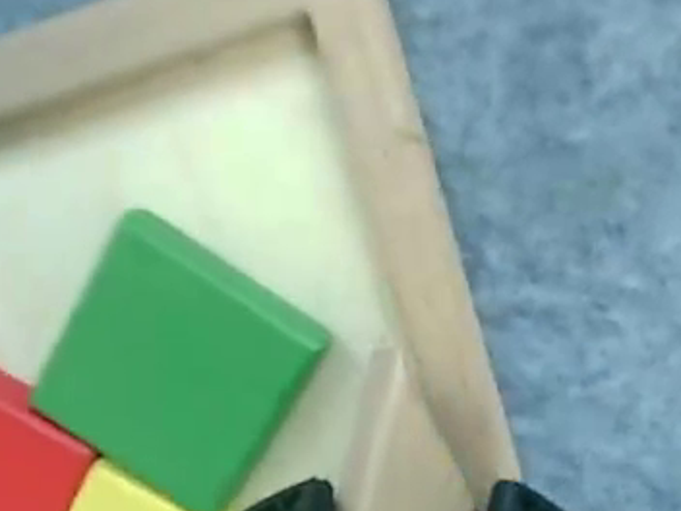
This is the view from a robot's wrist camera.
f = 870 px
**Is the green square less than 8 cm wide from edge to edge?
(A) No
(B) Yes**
(B)

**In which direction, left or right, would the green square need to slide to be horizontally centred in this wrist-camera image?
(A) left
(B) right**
(B)

